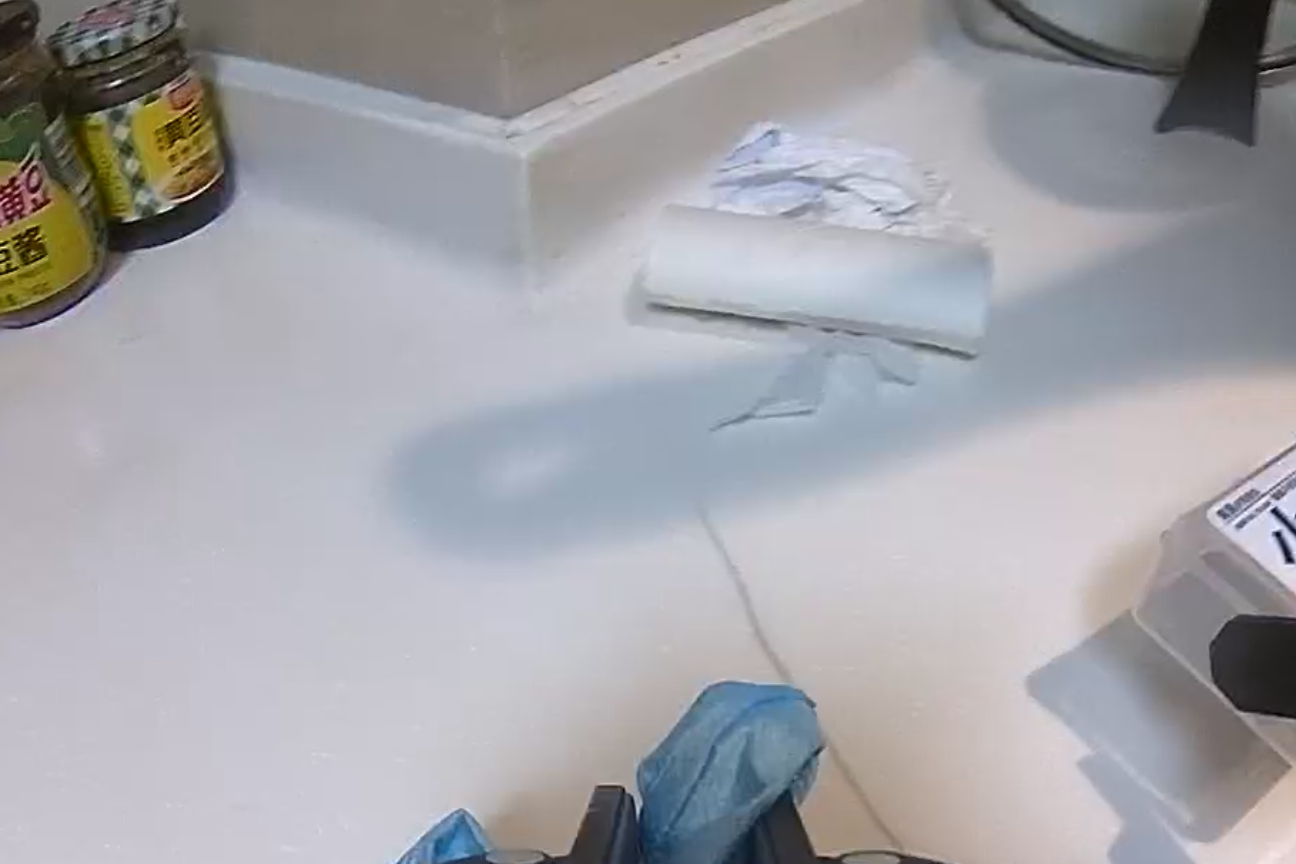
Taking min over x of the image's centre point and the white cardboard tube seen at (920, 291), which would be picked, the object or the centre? the centre
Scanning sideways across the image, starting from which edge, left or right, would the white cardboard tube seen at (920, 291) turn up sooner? right
